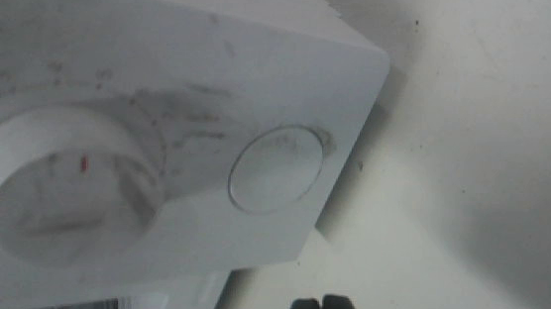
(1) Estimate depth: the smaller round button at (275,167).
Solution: 6.2 inches
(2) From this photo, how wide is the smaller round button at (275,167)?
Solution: 1.3 inches
